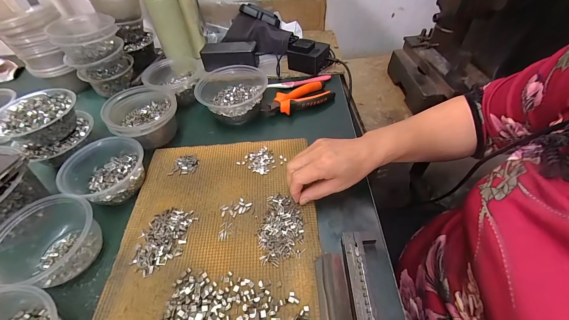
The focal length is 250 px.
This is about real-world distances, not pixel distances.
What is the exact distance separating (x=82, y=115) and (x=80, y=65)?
10.7 cm

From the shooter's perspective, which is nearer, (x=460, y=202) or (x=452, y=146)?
(x=452, y=146)

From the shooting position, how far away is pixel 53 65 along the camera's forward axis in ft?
1.748

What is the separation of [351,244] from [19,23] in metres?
0.706

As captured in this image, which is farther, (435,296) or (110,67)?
(110,67)

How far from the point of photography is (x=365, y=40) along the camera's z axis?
0.749m

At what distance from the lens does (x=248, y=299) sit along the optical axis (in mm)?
284

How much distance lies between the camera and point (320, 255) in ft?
1.024

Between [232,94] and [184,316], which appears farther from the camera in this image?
[232,94]

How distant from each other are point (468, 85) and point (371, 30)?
1.205 ft

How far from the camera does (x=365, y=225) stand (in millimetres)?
344

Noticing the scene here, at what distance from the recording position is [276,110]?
0.496m

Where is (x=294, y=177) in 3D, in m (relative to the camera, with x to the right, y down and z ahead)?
(0.013, 0.023, 0.332)

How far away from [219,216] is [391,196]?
1.035 metres

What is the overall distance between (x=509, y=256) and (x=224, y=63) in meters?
0.601

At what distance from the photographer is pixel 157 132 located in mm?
430

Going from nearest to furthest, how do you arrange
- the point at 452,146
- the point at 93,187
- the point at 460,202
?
the point at 452,146, the point at 93,187, the point at 460,202

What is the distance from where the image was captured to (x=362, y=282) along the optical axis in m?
0.270

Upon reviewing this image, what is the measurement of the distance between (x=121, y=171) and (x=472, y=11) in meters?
0.608

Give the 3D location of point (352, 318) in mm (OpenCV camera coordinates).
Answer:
(71, 167, 266)

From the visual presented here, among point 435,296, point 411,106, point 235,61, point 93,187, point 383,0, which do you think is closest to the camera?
point 435,296

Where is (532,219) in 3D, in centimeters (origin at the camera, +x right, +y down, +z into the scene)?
(19.4, 4.6, 19.9)

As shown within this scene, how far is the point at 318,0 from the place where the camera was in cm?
65.4
